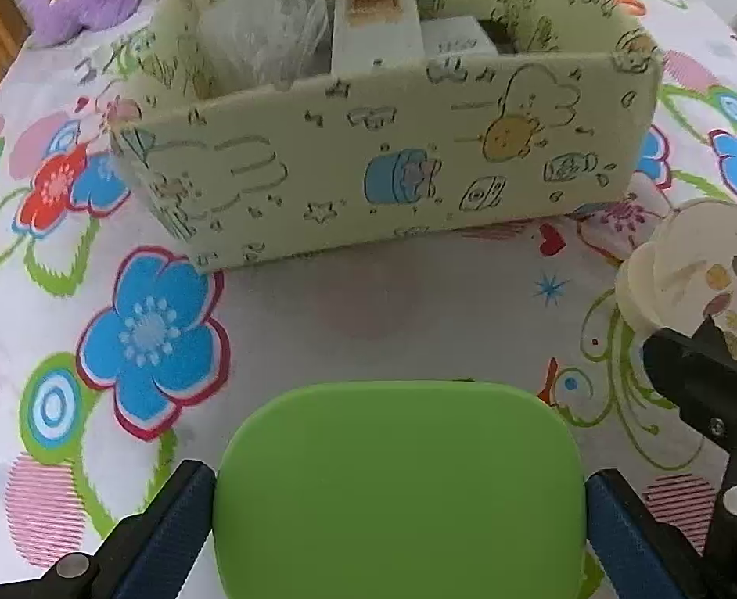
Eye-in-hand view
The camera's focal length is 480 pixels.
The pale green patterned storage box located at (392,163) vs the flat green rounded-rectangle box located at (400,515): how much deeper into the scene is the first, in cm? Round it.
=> About 7 centimeters further away.
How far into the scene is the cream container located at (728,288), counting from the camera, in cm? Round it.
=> 12 centimeters.
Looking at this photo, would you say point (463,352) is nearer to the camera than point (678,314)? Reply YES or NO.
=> NO
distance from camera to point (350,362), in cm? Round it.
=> Around 20 centimeters.
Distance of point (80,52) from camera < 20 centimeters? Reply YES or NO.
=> NO
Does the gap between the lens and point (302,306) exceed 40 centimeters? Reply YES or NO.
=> NO
